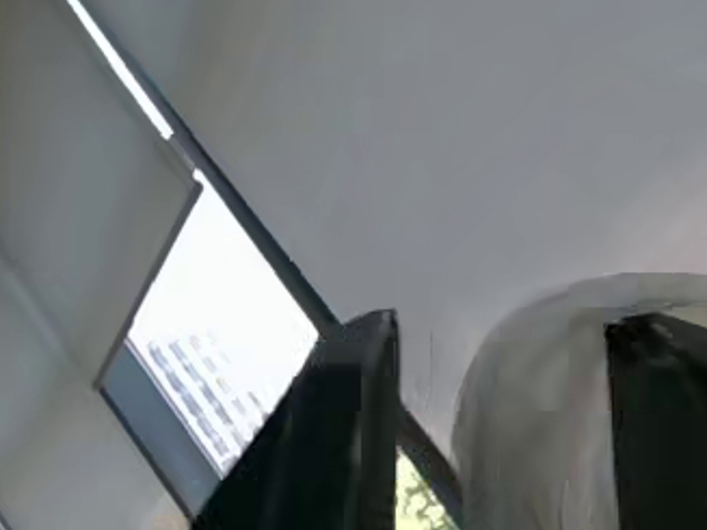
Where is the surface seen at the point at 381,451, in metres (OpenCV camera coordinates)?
(0.003, 0.017, 0.081)

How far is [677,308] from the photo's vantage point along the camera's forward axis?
97mm

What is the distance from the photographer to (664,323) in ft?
0.306

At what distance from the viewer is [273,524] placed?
65mm

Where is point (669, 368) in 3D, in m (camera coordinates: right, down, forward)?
(0.031, 0.010, 0.081)

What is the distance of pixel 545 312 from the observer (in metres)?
0.108

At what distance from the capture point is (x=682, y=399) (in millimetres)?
76

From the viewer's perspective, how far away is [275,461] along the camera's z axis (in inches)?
2.78

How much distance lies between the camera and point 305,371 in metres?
0.083

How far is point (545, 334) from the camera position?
0.107 m

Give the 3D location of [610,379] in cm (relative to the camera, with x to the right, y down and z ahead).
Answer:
(2.9, 1.3, 9.4)

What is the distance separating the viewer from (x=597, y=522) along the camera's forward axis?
0.330ft
